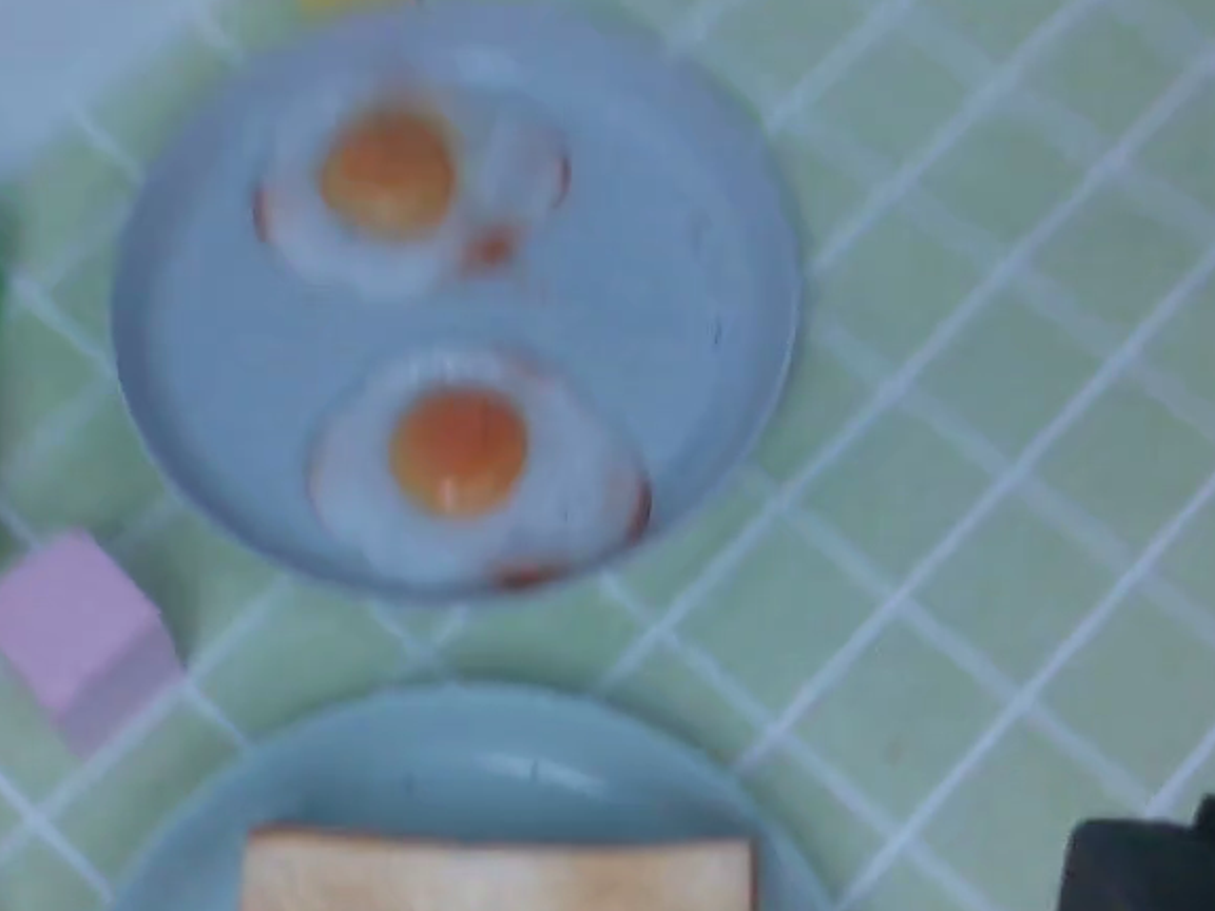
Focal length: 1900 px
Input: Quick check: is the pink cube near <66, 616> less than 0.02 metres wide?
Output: no
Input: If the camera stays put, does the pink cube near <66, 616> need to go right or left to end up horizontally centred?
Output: right
